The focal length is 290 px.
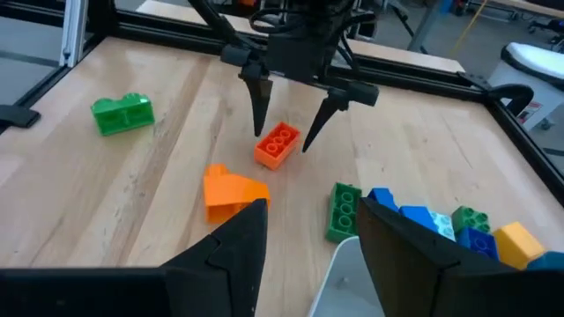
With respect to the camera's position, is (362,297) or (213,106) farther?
(213,106)

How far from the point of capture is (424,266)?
62 mm

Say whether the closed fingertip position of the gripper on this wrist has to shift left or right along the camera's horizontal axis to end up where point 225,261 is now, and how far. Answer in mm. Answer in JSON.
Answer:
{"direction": "left", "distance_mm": 23}

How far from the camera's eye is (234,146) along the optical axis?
36.6cm

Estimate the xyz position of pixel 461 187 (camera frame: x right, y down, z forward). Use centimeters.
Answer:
(24.5, 3.9, 38.9)

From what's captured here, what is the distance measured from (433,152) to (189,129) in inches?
14.04

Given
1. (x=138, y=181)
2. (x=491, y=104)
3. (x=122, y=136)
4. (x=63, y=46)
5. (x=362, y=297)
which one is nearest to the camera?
(x=362, y=297)

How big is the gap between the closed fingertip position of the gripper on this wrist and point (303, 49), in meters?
0.19

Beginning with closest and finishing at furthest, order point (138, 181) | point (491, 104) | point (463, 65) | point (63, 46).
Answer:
point (138, 181) → point (63, 46) → point (491, 104) → point (463, 65)

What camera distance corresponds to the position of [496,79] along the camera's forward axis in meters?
1.69

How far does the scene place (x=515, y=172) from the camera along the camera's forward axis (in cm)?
43.4

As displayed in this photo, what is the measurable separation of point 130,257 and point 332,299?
0.601ft

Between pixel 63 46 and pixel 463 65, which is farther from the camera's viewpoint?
pixel 463 65

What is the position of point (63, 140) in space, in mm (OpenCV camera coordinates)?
(-252, -22, 323)

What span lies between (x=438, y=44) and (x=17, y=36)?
10.975ft

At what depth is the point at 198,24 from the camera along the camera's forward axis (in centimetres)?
52.4

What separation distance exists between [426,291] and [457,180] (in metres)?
0.40

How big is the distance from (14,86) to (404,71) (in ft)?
2.07

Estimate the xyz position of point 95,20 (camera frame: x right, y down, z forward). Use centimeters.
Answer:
(-30.9, -22.9, 46.4)

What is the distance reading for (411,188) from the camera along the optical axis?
1.214ft

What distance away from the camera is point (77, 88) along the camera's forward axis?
1.267ft

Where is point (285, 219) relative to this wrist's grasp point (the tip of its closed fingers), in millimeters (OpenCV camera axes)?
(-9, 45, 196)

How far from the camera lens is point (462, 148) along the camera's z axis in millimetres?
452

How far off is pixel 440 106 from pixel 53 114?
1.983ft

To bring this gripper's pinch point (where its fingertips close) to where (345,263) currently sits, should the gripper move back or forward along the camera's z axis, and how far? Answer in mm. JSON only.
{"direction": "forward", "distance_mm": 109}

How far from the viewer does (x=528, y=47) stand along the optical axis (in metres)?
1.64

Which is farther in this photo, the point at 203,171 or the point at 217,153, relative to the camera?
the point at 217,153
